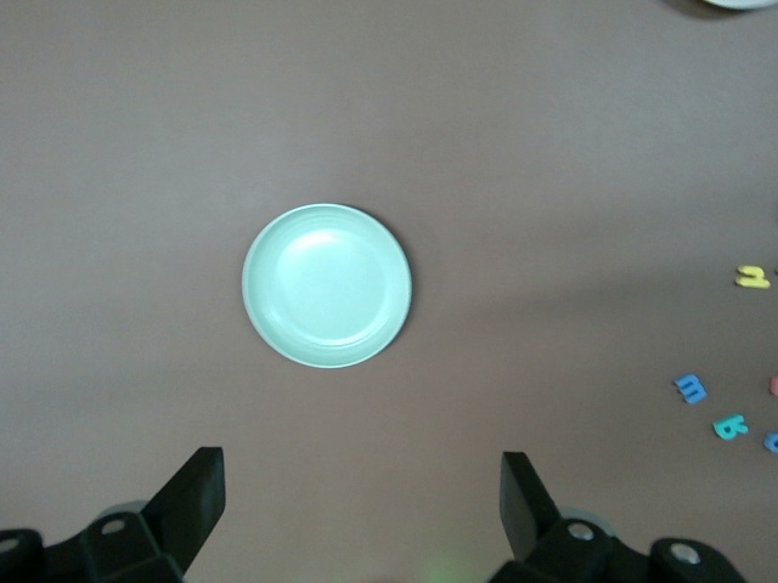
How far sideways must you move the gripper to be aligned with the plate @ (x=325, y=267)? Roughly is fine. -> left 7 cm
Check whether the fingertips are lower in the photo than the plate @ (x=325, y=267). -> yes
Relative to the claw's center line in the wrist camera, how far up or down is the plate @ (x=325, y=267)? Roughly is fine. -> up 6 cm
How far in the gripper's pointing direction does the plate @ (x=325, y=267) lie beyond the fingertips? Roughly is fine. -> ~42 cm
